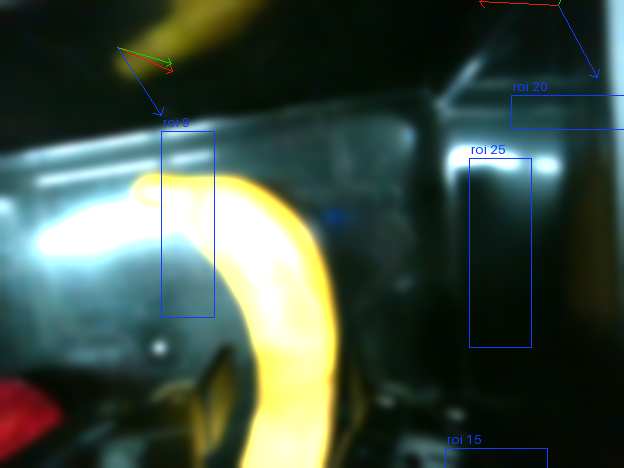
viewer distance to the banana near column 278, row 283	0.142 meters
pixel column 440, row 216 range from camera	0.172 meters
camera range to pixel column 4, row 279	0.196 meters
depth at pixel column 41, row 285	0.194 meters
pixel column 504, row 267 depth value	0.133 meters
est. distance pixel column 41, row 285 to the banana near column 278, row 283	0.138 meters
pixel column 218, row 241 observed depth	0.146 meters
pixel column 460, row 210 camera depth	0.166 meters
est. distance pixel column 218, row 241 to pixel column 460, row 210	0.104 meters
